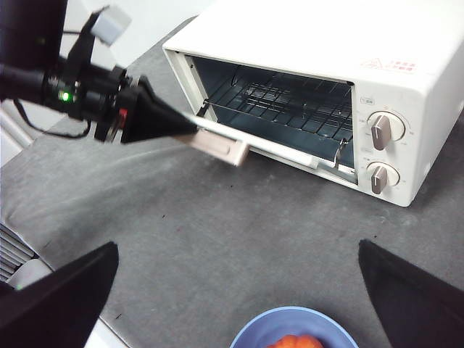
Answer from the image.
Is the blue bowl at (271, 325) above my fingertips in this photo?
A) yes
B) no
B
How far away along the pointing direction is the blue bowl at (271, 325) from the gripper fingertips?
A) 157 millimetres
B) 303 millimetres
A
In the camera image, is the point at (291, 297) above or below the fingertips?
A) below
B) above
A
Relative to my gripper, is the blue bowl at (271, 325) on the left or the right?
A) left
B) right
B
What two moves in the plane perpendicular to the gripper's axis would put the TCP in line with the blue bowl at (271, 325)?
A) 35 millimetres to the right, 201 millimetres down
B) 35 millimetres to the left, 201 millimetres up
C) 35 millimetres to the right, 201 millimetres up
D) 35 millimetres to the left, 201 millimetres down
A
